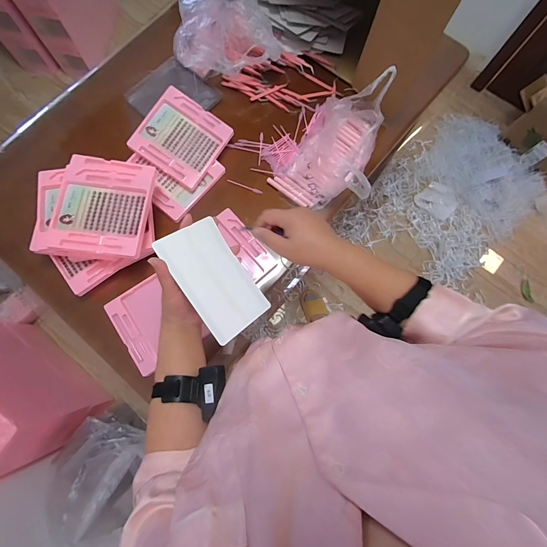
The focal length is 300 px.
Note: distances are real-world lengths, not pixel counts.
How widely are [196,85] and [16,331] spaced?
1.31 meters

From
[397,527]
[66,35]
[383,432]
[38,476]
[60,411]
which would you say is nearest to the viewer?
[397,527]

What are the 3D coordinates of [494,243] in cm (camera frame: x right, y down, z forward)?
(120.1, -16.6, 169.4)

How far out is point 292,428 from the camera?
0.28 metres

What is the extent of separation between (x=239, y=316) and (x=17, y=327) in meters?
1.44

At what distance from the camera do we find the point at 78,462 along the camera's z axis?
0.99 meters

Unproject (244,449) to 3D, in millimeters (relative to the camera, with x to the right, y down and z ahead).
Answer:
(-28, 165, 278)

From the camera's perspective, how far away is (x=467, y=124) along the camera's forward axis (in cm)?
179.9

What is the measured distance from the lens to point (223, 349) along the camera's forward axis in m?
1.37

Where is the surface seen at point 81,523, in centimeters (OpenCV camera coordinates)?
(-59.1, 76.7, 88.1)

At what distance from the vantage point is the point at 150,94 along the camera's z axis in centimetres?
85.7

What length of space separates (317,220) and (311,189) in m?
0.35

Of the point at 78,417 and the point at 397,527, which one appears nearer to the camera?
the point at 397,527

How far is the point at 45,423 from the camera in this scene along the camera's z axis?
1.00 meters

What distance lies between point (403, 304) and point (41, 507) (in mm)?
1294

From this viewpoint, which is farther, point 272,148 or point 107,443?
point 107,443

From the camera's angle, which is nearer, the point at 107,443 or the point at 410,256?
the point at 107,443

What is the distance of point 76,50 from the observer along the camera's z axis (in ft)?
5.38

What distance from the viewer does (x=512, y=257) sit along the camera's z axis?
5.559 ft

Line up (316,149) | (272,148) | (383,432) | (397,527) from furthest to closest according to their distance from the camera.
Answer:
(272,148) → (316,149) → (383,432) → (397,527)

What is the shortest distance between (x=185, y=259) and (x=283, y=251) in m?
0.14

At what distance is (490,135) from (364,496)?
2.17 meters

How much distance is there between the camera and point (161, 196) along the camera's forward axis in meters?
0.74
